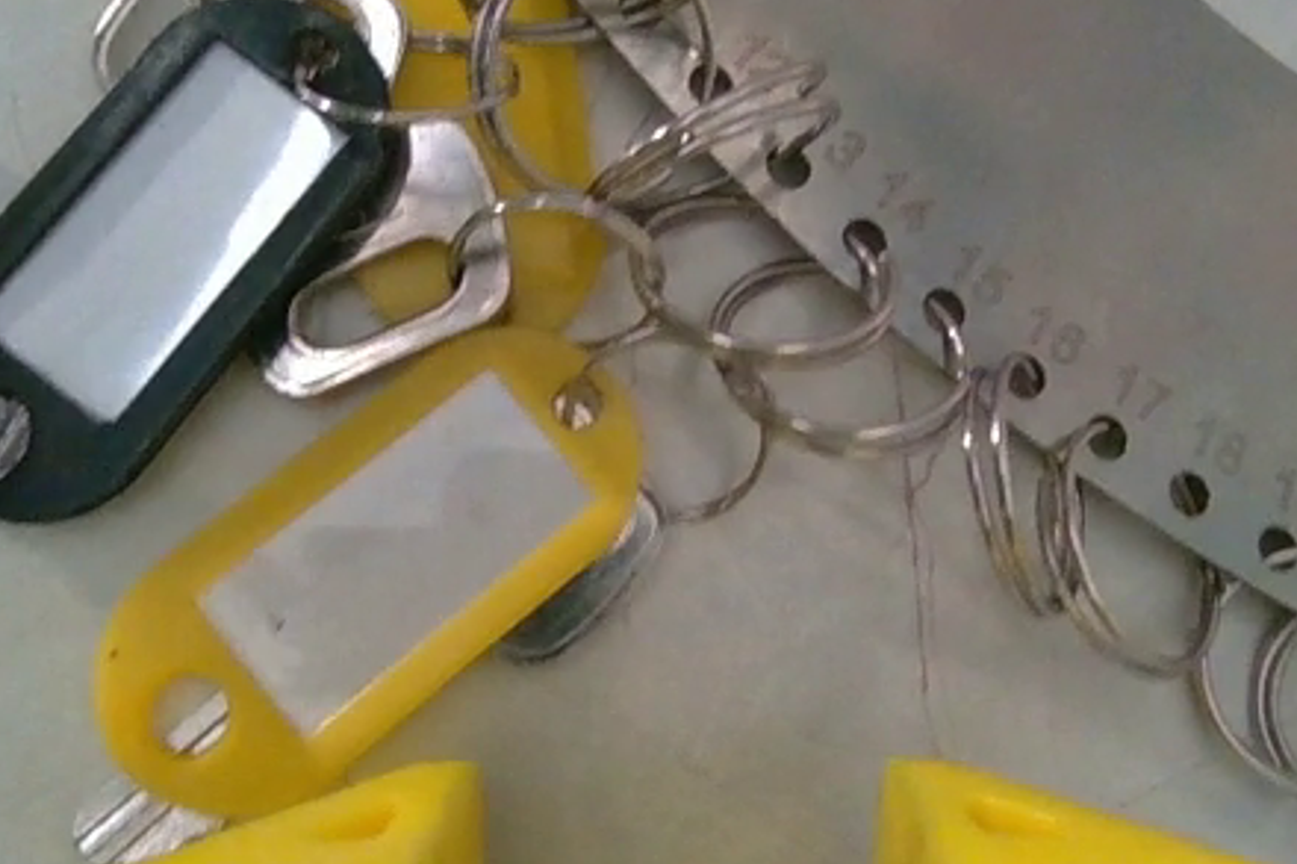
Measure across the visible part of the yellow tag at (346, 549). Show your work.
Real size ≈ 2.2 cm
Endpoints: (279, 471), (455, 674)
Size in pixels = sqrt((455 - 279)^2 + (674 - 471)^2) = 269 px
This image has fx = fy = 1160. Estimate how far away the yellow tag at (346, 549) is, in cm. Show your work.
Depth = focal length * real size / size in pixels = 1160 * 2.2 / 269 = 9.5 cm
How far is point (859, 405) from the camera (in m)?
0.106
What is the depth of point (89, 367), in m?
0.092
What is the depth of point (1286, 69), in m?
0.120
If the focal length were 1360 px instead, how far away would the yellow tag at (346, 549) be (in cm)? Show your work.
Depth = focal length * real size / size in pixels = 1360 * 2.2 / 269 = 11.1 cm
